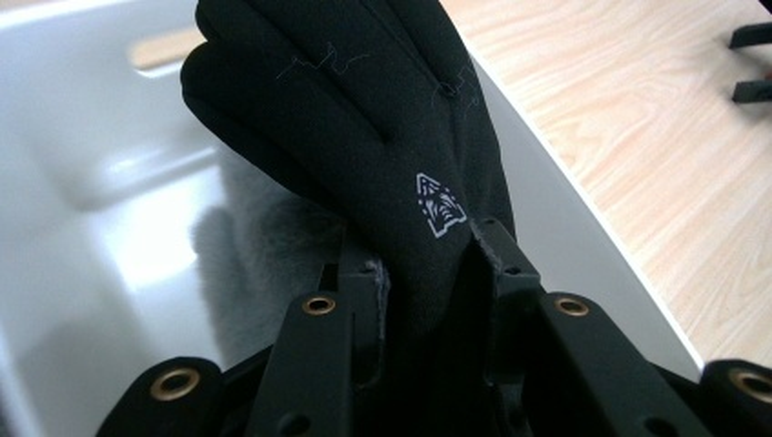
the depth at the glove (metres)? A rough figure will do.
0.09
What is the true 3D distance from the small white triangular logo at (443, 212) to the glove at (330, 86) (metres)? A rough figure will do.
0.04
